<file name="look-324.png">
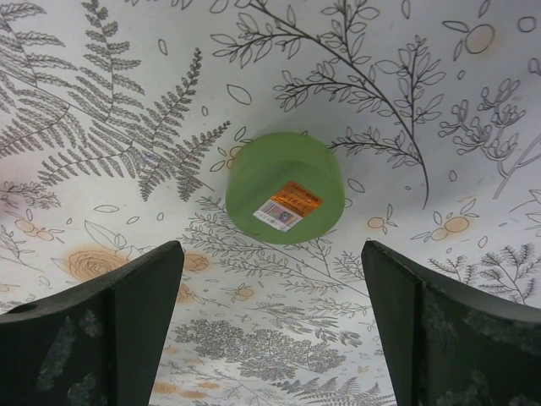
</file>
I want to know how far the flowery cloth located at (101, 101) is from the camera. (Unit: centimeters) 12 cm
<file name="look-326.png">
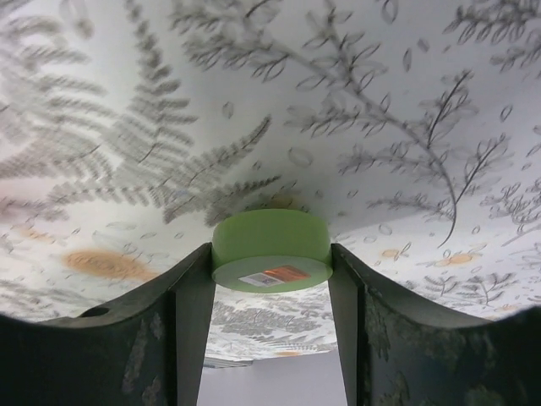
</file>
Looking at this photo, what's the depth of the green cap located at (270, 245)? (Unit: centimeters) 12 cm
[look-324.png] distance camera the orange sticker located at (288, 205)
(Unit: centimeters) 14 cm
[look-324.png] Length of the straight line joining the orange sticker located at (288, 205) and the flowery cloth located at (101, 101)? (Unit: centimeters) 8 cm
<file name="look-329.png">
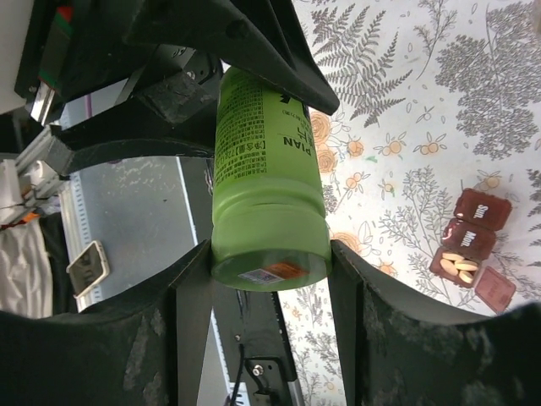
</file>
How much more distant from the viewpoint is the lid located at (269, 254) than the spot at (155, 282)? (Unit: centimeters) 2 cm
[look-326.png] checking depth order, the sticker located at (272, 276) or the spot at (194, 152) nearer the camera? The spot at (194, 152)
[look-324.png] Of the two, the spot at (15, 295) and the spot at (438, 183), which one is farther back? The spot at (15, 295)
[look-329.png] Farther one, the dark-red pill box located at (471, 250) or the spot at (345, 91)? The spot at (345, 91)
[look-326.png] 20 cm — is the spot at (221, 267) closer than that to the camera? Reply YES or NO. YES
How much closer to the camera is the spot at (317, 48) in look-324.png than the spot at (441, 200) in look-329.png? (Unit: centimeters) 21 cm
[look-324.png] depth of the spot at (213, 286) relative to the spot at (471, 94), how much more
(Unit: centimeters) 9 cm
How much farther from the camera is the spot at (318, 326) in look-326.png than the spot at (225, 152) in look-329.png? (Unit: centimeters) 18 cm
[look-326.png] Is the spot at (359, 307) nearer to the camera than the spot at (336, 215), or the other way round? The spot at (359, 307)
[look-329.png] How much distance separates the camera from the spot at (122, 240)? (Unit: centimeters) 65 cm
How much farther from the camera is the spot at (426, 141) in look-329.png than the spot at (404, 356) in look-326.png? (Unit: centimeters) 27 cm
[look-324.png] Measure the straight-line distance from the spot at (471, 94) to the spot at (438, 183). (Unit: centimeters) 4 cm
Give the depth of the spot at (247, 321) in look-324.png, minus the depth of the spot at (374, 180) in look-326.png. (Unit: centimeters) 13 cm
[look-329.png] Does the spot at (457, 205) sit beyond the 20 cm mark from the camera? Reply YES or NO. YES
